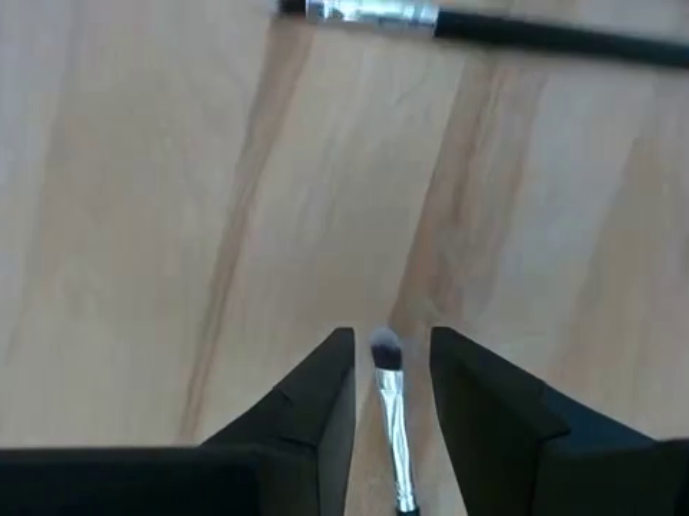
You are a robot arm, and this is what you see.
As seen in the photo, which lies farther from the camera: the spot at pixel (264, 420) or the spot at pixel (580, 254)? Return JSON. Answer: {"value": "spot at pixel (580, 254)"}
From where this photo was taken, how far away is the spot at pixel (257, 340)? Give it in meters. Return JSON. Answer: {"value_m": 0.122}
From this vantage point, how far off is the spot at pixel (444, 185)? Give it in meters. Return JSON. Answer: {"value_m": 0.116}
Which sits further from the lens, the spot at pixel (672, 264) or the spot at pixel (251, 490)? Return JSON. Answer: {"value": "spot at pixel (672, 264)"}
